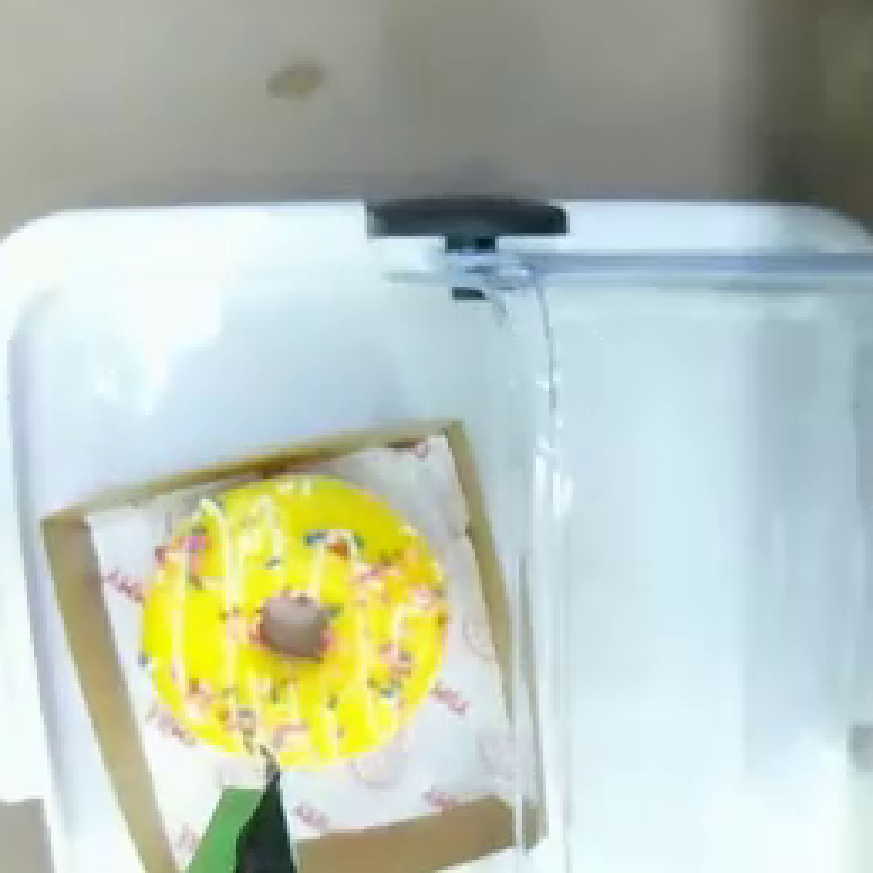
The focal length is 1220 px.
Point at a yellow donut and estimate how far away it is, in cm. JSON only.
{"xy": [291, 642], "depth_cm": 35.4}
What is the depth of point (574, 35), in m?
0.376
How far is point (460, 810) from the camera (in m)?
0.400
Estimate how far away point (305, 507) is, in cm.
34.8
